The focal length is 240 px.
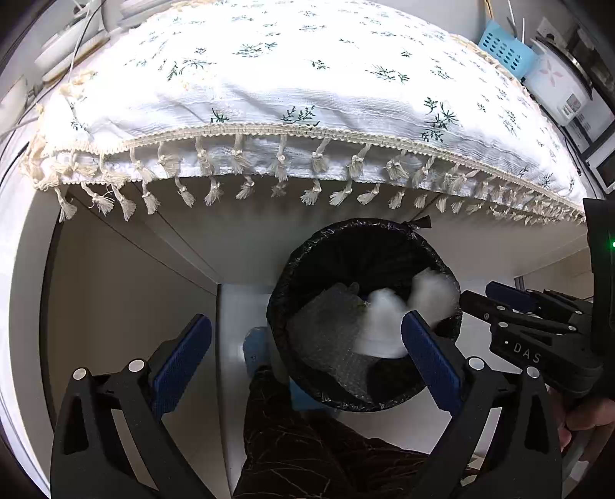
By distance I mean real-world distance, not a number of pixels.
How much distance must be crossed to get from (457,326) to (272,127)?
36.3 cm

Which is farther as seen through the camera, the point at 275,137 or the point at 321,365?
the point at 321,365

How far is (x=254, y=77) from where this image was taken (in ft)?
0.41

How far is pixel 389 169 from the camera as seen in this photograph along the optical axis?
0.603ft

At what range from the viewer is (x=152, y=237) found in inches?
14.00

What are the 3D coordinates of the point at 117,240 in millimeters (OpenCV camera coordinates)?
(-259, -17, 250)

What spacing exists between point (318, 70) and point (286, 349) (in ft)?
0.97

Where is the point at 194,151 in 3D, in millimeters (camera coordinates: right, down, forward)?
(-84, -76, 154)

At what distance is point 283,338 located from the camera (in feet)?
0.94

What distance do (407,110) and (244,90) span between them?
112mm

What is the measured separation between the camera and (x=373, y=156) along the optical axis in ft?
0.57

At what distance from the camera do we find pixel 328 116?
0.453 feet

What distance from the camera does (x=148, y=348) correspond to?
325 millimetres

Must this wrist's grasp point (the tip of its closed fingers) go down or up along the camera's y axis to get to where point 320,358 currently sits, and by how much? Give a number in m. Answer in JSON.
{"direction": "down", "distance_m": 0.119}

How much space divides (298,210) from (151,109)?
0.23 metres

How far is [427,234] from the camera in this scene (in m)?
0.40

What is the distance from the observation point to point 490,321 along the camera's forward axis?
0.417 feet

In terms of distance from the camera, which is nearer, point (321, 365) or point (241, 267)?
point (321, 365)

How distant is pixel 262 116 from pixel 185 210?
0.718 ft

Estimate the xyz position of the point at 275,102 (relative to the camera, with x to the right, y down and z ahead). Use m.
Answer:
(-0.019, -0.095, 0.128)

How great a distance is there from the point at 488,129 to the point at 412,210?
0.18 meters

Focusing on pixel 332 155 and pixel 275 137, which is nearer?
pixel 275 137

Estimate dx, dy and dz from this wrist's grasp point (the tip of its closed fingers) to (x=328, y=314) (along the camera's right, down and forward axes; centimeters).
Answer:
(4.1, 7.4, 27.0)

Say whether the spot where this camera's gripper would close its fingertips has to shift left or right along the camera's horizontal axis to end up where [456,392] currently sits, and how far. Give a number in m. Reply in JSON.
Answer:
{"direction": "right", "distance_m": 0.050}

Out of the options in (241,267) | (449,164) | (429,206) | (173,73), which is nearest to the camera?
(173,73)

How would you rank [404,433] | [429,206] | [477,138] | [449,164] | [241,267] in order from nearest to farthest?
[477,138]
[449,164]
[429,206]
[241,267]
[404,433]

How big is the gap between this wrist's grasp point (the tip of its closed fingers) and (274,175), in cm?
11.7
